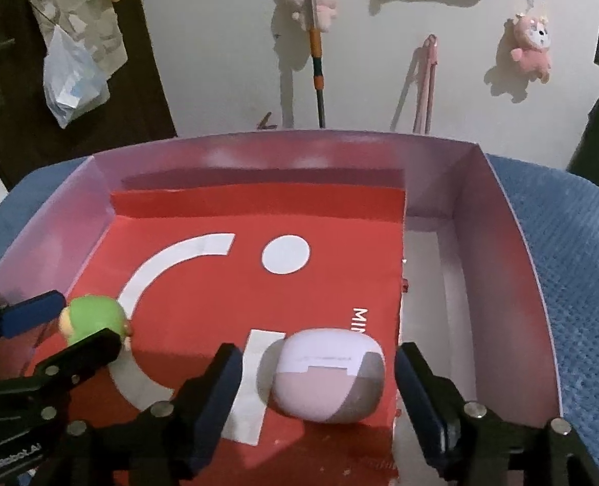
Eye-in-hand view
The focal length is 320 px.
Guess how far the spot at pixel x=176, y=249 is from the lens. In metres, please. Looks like 0.228 metres.
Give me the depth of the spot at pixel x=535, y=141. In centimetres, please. Depth: 97.5 centimetres.
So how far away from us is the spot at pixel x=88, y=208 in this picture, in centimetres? Around 23.8 centimetres.
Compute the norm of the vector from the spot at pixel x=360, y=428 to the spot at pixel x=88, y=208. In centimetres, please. It's about 27.4 centimetres.
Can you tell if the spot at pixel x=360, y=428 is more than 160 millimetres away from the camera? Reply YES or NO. NO
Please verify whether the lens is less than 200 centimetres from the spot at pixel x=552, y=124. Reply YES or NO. YES
